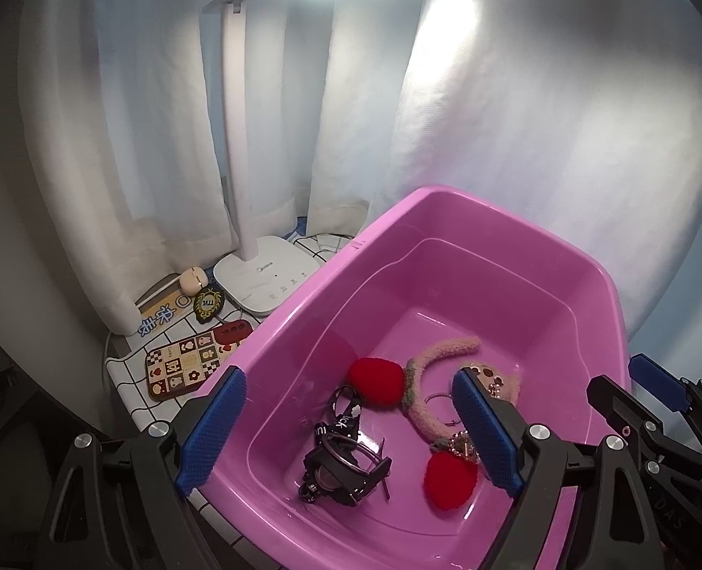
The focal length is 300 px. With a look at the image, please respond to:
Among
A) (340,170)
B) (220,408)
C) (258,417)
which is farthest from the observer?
(340,170)

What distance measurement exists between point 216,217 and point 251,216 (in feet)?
0.170

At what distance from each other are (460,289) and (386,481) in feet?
0.826

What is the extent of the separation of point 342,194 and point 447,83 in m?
0.265

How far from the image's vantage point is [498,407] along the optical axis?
0.267 feet

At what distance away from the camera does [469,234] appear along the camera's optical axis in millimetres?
326

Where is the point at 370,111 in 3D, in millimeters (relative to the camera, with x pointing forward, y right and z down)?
(355, 27, -237)

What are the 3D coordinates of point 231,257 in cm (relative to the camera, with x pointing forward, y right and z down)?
(45.2, -19.3, -4.5)

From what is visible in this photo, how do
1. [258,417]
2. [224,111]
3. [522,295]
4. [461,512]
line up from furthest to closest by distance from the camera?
[522,295] > [224,111] > [461,512] > [258,417]

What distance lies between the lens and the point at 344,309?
237 millimetres

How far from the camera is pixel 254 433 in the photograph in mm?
174

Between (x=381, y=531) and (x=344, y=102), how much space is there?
1.641 ft

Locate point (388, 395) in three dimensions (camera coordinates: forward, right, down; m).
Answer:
(0.299, 0.040, 0.117)

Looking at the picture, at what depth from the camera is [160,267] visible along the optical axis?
41.9 centimetres

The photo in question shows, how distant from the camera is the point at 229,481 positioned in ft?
0.343

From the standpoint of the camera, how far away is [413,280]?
379 mm

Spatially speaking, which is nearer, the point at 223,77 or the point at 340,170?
the point at 223,77

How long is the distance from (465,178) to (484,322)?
0.629 ft

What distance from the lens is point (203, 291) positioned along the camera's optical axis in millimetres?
410

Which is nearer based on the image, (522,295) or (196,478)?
(196,478)

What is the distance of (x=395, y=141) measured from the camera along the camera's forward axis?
273 millimetres

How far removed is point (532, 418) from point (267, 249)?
45.1cm
